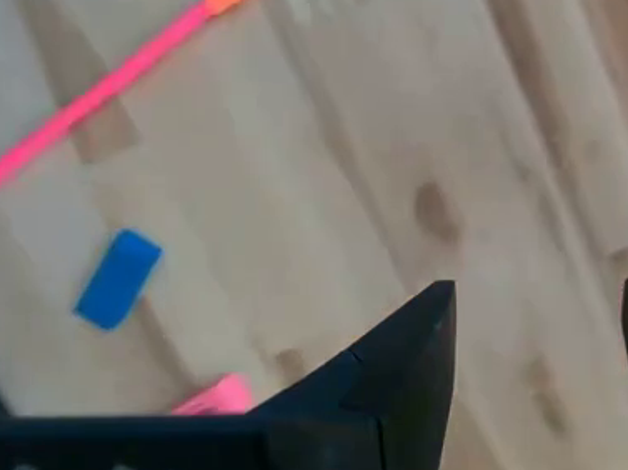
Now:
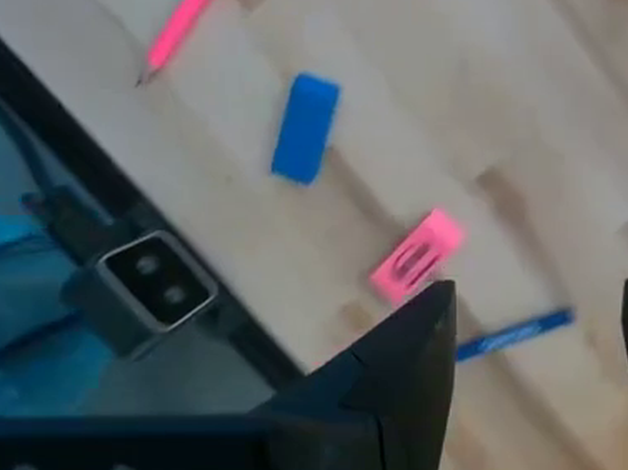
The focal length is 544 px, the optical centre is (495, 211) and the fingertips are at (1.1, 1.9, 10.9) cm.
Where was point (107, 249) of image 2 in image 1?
out of view
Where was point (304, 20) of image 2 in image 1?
[139, 185]
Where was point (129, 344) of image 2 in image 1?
out of view
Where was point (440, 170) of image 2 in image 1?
[243, 342]
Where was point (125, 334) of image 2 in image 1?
out of view
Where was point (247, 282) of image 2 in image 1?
[30, 403]
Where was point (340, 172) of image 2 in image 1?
[146, 324]
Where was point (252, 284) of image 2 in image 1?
[35, 406]
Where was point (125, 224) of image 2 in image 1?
out of view
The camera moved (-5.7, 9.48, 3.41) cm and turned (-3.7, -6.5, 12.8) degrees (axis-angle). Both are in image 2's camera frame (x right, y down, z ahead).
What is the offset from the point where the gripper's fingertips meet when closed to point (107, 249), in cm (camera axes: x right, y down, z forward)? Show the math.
Match in image 1: out of view, so can't triangulate
Depth by eye ~ 24.2 cm
Right of the camera ~ -17.5 cm
Down from the camera ~ 1.7 cm
From the fingertips = (right, down, depth) - fingertips = (-17.5, 1.7, 24.2) - (1.1, 1.9, 10.9) = (-18.6, -0.2, 13.3) cm
Between the fingers? no
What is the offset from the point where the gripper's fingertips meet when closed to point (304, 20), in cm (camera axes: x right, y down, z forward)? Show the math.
Match in image 1: (139, 185)
Lens distortion: small
With the camera's turn undone = (139, 185) rotated by (3.7, 6.5, -12.8) degrees = (220, 221)
Disparity in y = 221 - 20 = 201 px
Pixels from centre = 221 - 211 = 10 px
Depth = (focal length * move down - pixels from centre * move ahead) / disparity = (544 * 9.48 - 10 * 3.41) / 201 = (5157.12 - 34.1) / 201 = 5123.02 / 201 = 25.5 cm
Right of the camera ~ -9.1 cm
Down from the camera ~ -9.0 cm
From the fingertips = (right, down, depth) - fingertips = (-9.1, -9.0, 25.5) - (1.1, 1.9, 10.9) = (-10.2, -10.9, 14.6) cm
Between the fingers? no
